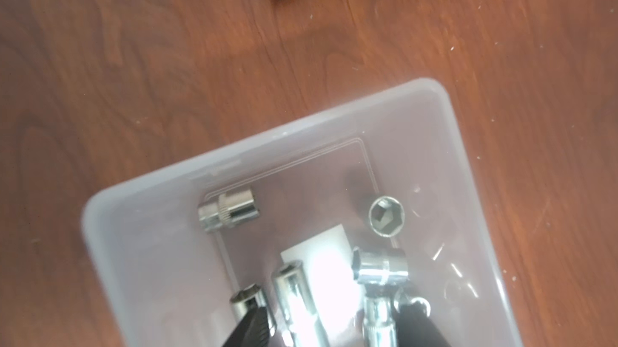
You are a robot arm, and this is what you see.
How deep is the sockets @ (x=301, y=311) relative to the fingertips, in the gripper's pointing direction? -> Around 1.3 inches to go.
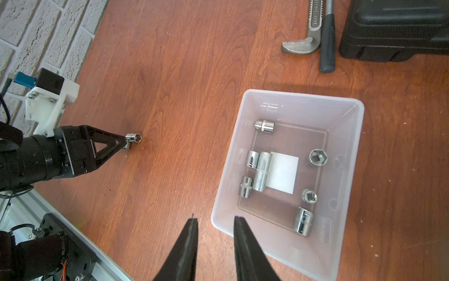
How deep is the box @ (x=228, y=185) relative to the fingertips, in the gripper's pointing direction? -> Around 3.1 inches to go.
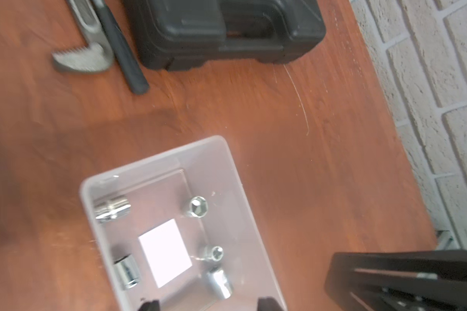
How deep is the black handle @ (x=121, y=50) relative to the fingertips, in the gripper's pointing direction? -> Around 7.8 inches to go.
